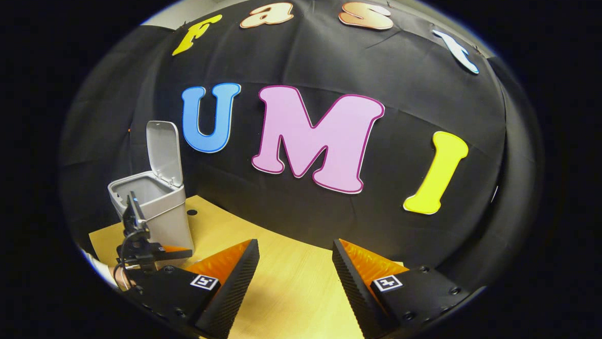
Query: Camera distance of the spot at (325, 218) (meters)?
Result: From the viewpoint of this photo, the spot at (325, 218) is 0.505 m away.
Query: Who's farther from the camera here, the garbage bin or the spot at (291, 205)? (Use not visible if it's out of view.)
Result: Between the garbage bin and the spot at (291, 205), the greater distance from the camera belongs to the spot at (291, 205).
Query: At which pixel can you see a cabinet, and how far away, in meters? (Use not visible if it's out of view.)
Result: not visible
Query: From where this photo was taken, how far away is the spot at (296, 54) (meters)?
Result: In this image, the depth of the spot at (296, 54) is roughly 0.369 m.
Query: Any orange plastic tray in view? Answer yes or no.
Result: no
